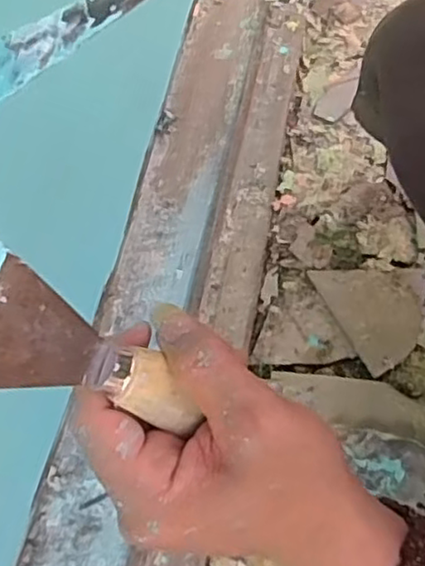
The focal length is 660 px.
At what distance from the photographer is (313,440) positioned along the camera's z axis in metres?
0.247

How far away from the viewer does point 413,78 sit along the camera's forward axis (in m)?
0.439

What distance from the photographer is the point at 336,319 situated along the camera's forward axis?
73.6 centimetres

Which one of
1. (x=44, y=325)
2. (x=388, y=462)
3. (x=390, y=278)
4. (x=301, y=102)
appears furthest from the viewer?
(x=301, y=102)

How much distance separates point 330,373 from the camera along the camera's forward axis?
2.383 feet

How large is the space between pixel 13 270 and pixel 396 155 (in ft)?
1.076

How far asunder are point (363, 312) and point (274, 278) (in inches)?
4.16

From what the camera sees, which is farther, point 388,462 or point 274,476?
point 388,462

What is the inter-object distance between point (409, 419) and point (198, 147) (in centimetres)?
39.7

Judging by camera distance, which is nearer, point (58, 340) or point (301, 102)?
point (58, 340)

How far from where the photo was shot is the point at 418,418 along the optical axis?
0.690 m

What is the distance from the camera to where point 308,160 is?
0.807 meters

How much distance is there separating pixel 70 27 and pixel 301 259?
0.567 meters

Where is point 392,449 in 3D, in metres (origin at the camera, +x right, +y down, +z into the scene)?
(0.180, 0.162, 0.678)

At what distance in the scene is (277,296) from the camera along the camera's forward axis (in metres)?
0.750

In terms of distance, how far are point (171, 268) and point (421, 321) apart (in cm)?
28.4

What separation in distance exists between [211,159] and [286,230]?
130mm

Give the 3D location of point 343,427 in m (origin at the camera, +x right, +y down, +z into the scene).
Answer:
(0.134, 0.142, 0.691)

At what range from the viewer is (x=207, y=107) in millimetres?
834

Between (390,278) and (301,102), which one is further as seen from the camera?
(301,102)

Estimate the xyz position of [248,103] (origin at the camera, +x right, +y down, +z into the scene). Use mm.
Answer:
(45, -232, 828)

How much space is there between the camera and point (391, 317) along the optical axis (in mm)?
730

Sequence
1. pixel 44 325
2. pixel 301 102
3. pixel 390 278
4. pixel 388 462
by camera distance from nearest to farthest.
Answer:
pixel 44 325 < pixel 388 462 < pixel 390 278 < pixel 301 102
